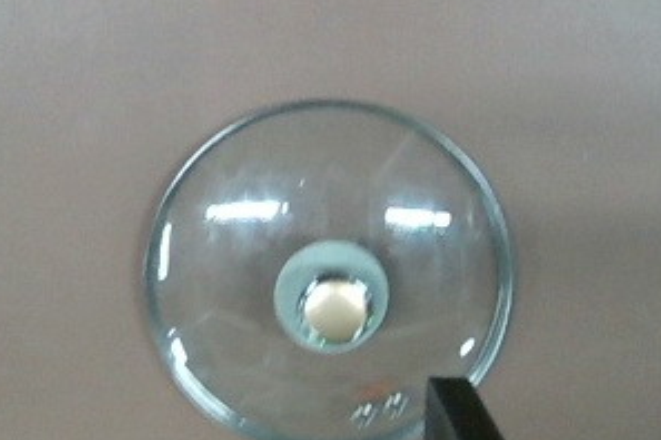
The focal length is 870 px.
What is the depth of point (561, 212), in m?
0.560
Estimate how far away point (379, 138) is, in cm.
56.0
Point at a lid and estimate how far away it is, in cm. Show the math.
Location: (332, 254)
Edges: (145, 276), (510, 276)
Apparent size = 510 - 145 = 365 px
True size ~ 24.0 cm
Distance = focal length * true size / apparent size = 870 * 24.0 / 365 = 57.2 cm
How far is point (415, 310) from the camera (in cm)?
56.7
